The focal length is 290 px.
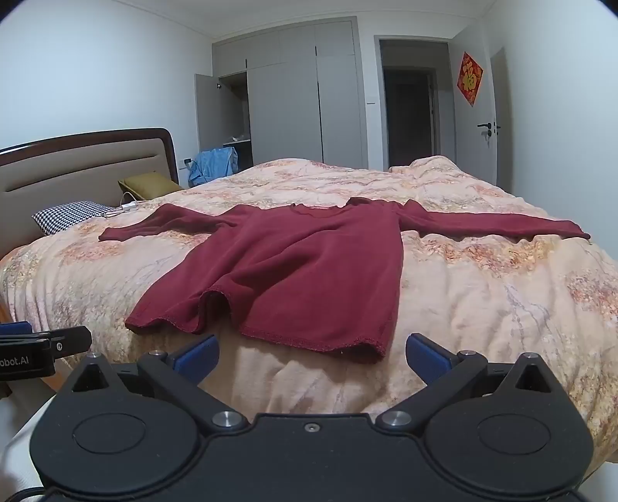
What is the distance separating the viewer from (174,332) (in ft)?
0.97

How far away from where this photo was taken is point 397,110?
3967mm

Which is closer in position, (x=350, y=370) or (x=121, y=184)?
(x=350, y=370)

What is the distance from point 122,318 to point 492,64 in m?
3.46

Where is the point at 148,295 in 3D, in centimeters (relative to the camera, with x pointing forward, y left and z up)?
(33.9, 21.8, -3.9)

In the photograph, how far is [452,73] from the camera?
91.32 inches

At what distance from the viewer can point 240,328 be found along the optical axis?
0.922 ft

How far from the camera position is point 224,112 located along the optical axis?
3.19 meters

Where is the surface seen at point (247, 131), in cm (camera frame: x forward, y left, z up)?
(361.4, 89.8, 185.2)

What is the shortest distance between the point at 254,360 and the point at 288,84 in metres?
3.27

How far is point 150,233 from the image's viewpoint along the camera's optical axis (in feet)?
2.07

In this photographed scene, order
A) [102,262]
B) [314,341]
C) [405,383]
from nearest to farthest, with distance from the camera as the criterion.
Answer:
[405,383]
[314,341]
[102,262]

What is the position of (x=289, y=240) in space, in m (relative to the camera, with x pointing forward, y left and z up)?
(0.464, 0.036, 0.040)

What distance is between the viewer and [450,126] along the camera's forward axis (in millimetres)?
3563

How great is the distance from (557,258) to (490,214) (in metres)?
0.23

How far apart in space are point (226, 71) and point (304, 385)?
3.71 metres

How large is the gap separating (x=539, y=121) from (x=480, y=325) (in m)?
2.41

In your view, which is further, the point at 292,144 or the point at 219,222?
the point at 292,144

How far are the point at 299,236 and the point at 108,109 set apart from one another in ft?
7.56

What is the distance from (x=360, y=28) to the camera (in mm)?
2333

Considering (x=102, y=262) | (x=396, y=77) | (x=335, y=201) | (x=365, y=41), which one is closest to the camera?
(x=102, y=262)

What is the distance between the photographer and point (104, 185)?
1499 mm

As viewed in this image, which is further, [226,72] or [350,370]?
[226,72]
